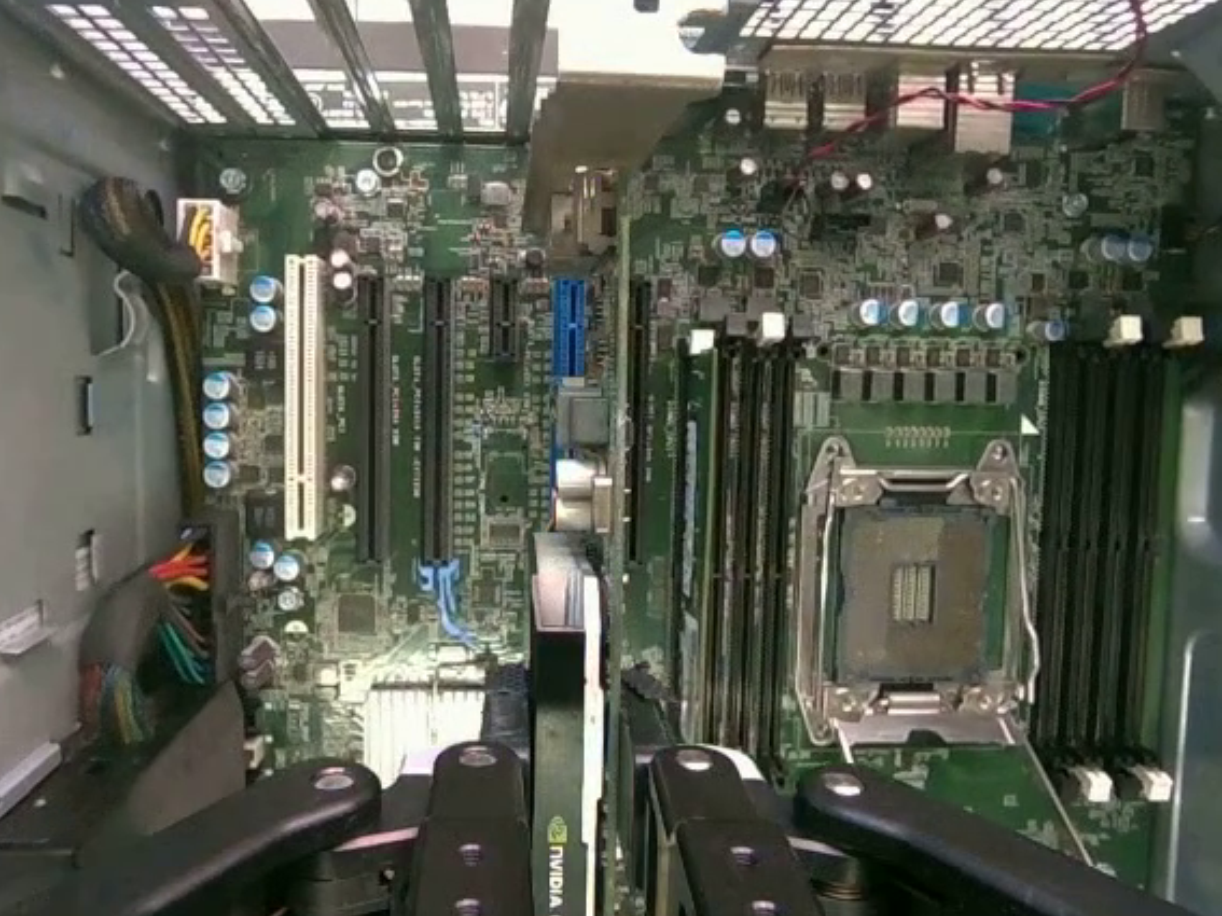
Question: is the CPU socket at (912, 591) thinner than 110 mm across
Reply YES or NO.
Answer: YES

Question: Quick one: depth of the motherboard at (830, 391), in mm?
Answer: 274 mm

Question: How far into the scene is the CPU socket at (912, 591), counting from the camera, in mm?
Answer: 279 mm

